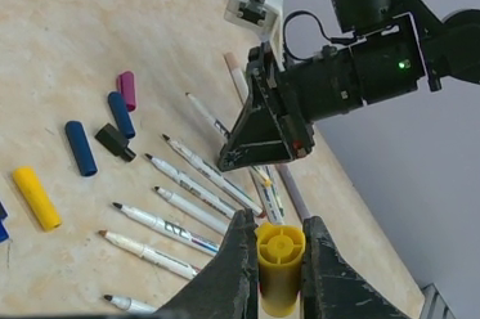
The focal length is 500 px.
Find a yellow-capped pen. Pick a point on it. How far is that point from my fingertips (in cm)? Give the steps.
Where the fingertips would meet: at (285, 226), depth ~ 14.9 cm
Yellow-capped pen: at (279, 243), depth ~ 11.7 cm
Forward = object depth - fingertip depth = 11.7 - 14.9 = -3.2 cm
Right of the fingertips ~ -0.1 cm
Down from the fingertips ~ 0.0 cm
Distance = sqrt(forward**2 + right**2 + down**2) = sqrt((-3.2)**2 + (-0.1)**2 + 0.0**2) = 3.2 cm
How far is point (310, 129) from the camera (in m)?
0.479
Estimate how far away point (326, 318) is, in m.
0.074
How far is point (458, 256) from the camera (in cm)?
82.7
